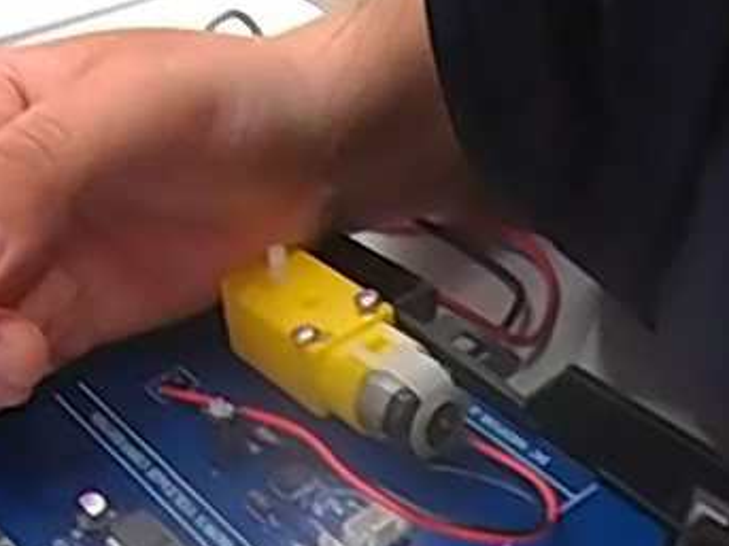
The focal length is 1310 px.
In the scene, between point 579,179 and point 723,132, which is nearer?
point 723,132

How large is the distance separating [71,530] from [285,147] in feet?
0.298

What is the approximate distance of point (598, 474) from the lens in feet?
0.893

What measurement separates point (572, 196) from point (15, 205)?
5.06 inches

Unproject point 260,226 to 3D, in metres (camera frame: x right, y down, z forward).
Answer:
(-0.023, -0.010, 0.290)

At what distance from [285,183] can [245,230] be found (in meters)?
0.014

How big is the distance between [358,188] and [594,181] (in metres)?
0.058

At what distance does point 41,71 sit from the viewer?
0.260 m

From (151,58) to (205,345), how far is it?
3.07 inches

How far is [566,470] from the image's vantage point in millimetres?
272

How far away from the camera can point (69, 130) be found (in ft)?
0.751

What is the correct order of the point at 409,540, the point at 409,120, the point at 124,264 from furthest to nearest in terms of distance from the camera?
1. the point at 409,120
2. the point at 124,264
3. the point at 409,540

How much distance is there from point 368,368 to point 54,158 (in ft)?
0.265

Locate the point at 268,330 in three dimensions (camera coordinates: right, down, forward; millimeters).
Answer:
(-21, 12, 284)

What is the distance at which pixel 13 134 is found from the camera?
226 mm

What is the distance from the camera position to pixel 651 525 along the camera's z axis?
0.847ft

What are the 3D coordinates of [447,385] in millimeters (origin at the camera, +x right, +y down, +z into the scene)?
(17, 23, 264)

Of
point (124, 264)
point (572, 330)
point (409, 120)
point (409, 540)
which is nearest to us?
point (409, 540)

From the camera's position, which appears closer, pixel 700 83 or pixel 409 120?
pixel 700 83

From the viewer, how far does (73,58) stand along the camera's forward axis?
259mm

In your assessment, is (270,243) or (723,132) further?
(270,243)

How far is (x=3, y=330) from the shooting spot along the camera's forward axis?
0.227m

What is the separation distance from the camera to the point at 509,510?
0.255m
